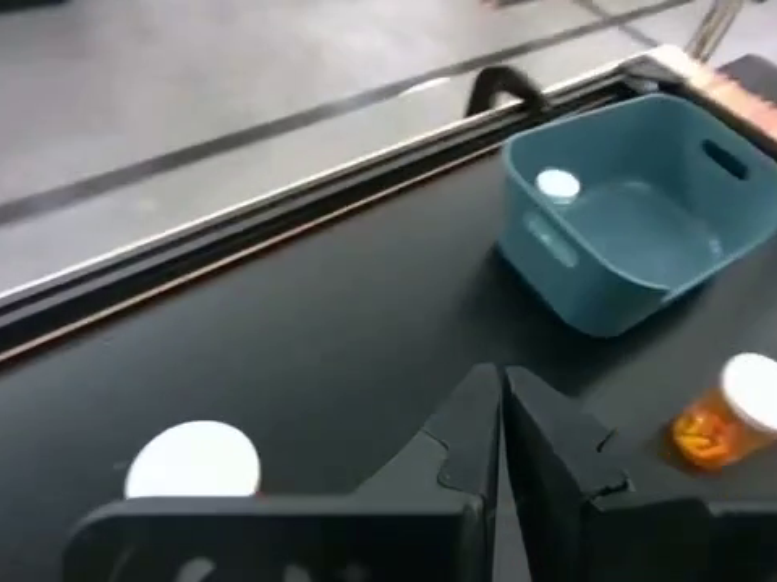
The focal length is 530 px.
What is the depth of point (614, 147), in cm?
42.2
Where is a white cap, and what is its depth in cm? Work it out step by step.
Location: (196, 461)
Endpoints: (134, 459), (257, 457)
Size in the image = √((257 − 134)² + (459 − 457)²) = 123 px
Real size ≈ 4.5 cm
Depth = focal length × real size / size in the image = 530 × 4.5 / 123 = 19.4 cm
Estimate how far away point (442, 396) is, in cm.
30.9
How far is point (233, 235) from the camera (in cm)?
34.0
